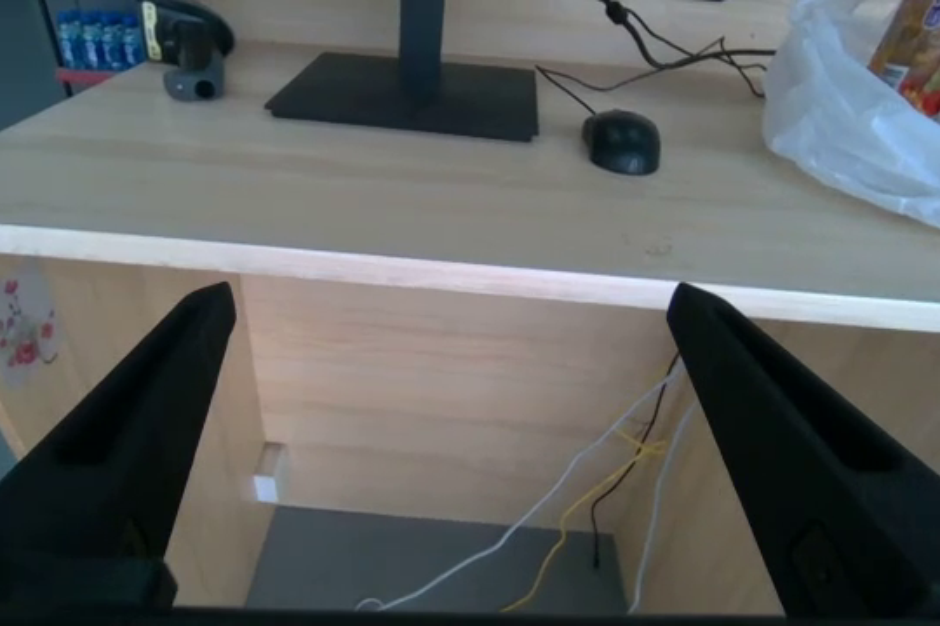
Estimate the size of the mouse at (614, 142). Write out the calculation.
True size ~ 5.1 cm
Edges: (585, 142), (658, 142)
Apparent size = 658 - 585 = 73 px
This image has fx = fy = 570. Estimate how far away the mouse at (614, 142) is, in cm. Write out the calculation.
Depth = focal length * true size / apparent size = 570 * 5.1 / 73 = 39.8 cm
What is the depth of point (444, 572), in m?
1.091
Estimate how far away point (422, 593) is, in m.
1.068
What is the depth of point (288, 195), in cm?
33.2
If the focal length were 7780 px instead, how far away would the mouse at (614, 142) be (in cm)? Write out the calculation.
Depth = focal length * true size / apparent size = 7780 * 5.1 / 73 = 543.5 cm
